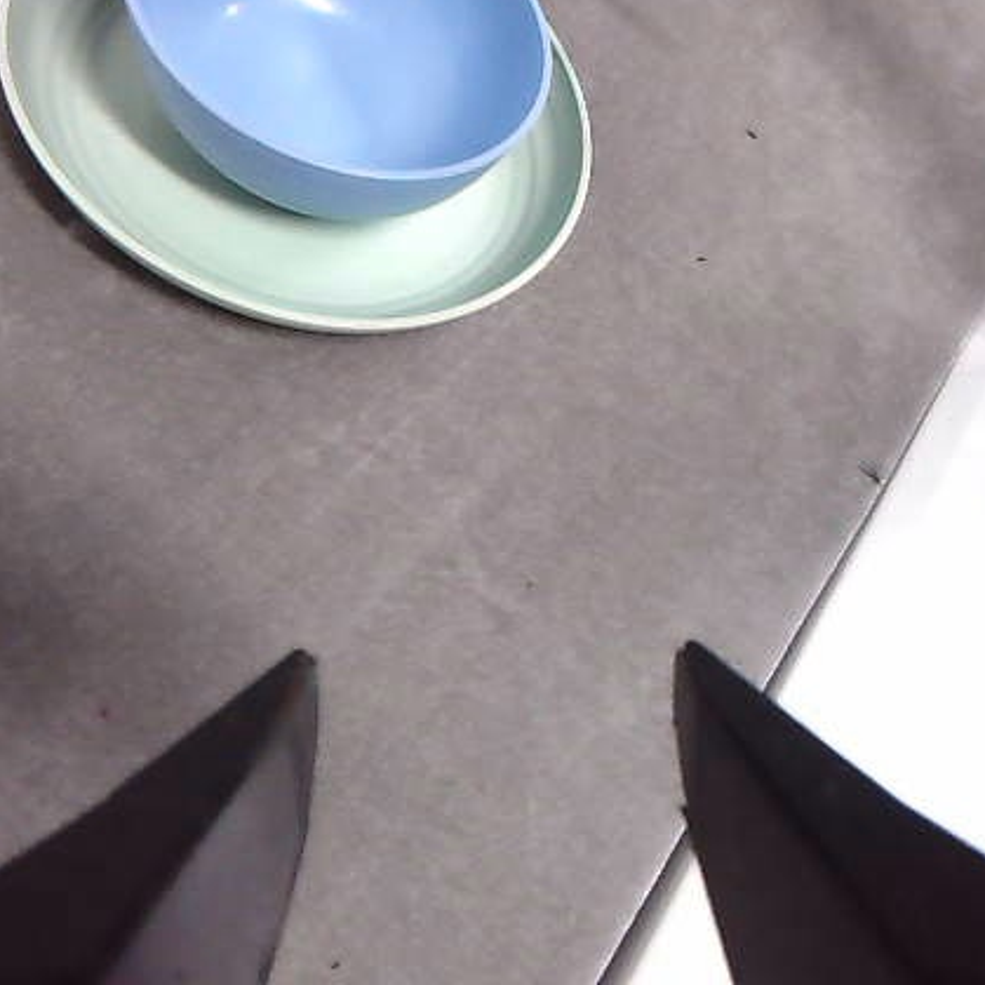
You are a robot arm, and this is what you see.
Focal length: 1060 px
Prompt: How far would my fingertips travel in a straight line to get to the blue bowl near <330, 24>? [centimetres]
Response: 33.6

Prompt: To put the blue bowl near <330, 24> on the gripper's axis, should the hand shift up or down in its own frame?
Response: up

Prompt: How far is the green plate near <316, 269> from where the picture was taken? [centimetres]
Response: 35.7

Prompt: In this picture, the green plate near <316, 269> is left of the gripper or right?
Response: left

